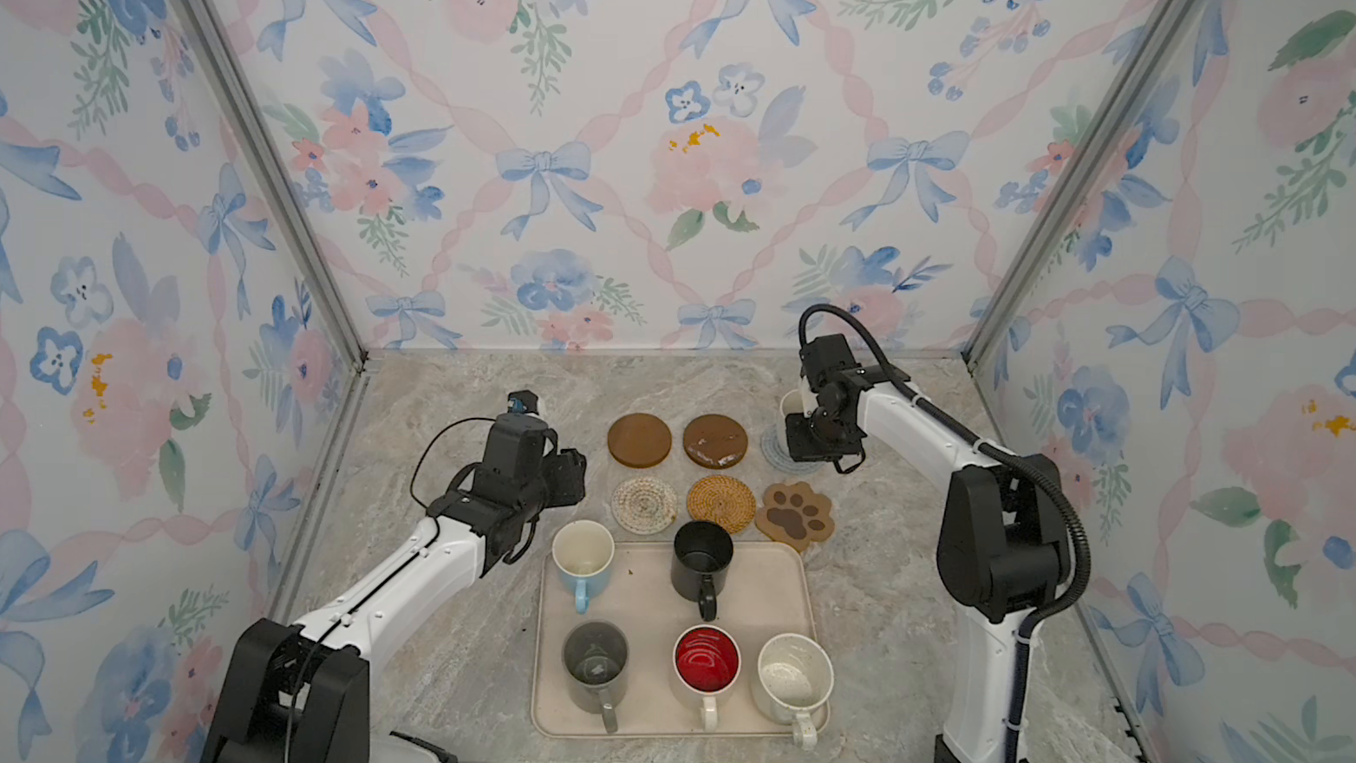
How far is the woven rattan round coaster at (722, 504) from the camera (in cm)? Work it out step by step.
Edge pixels: (687, 504), (756, 504)
Actual span ≈ 10.9 cm
Apparent span = 756 − 687 = 69 px
Focal length ≈ 650 px
Depth = focal length × actual span ÷ apparent span = 650 × 10.9 ÷ 69 = 102.7 cm
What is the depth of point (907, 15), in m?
0.83
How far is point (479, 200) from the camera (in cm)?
102.2
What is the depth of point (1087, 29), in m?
0.83
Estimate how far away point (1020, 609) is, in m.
0.58
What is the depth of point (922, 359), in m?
1.23
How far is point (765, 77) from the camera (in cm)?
89.0
